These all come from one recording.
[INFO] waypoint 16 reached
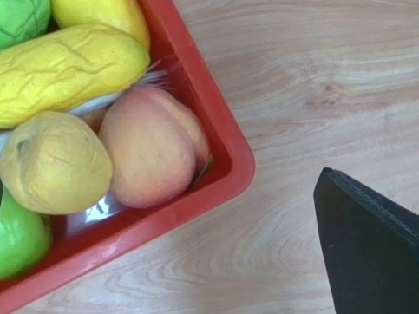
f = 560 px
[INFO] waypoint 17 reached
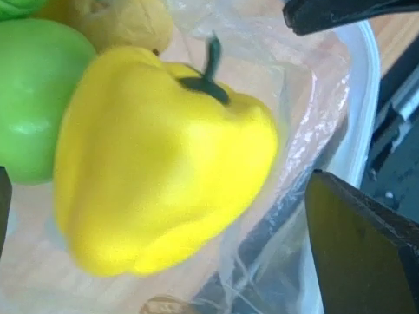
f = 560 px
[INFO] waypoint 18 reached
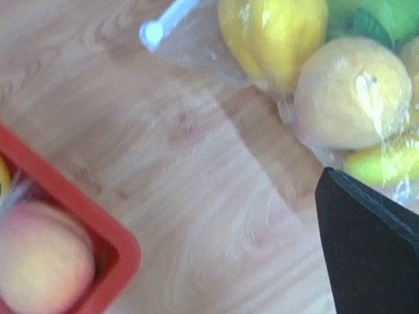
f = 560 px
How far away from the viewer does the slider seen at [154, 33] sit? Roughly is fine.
approximately 456 mm
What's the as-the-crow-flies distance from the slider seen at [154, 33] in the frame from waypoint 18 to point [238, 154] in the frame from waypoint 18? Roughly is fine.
approximately 120 mm
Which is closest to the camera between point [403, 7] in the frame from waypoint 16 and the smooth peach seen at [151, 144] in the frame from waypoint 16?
the smooth peach seen at [151, 144] in the frame from waypoint 16
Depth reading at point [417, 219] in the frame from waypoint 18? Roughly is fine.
approximately 112 mm
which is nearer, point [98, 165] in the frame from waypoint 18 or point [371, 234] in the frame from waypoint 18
point [371, 234] in the frame from waypoint 18
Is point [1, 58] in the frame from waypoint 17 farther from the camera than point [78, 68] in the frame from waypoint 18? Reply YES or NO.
NO
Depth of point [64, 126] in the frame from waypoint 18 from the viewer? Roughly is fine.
approximately 439 mm
